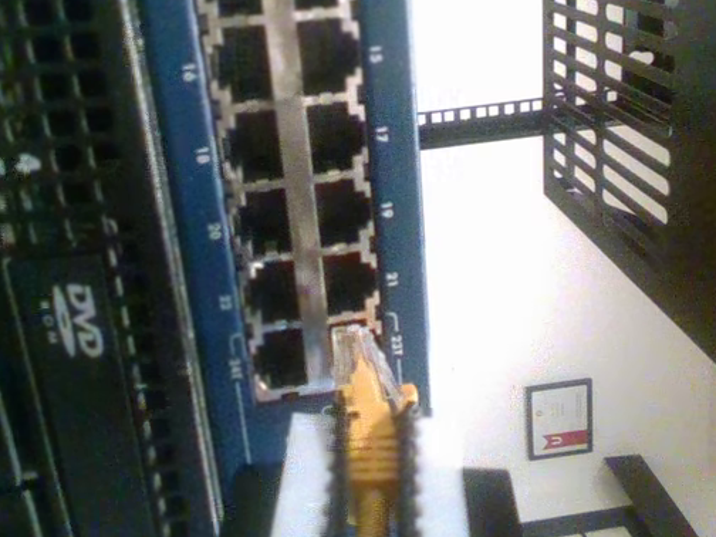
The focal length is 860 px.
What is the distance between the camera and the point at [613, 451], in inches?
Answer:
191.3
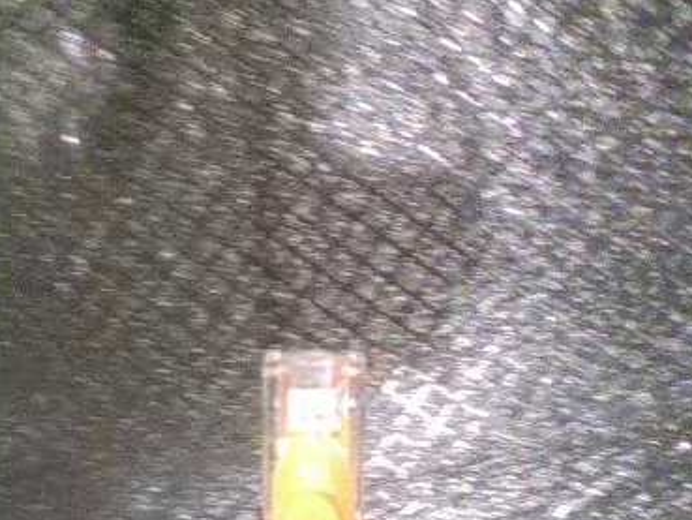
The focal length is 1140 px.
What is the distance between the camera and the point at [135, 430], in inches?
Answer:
13.0
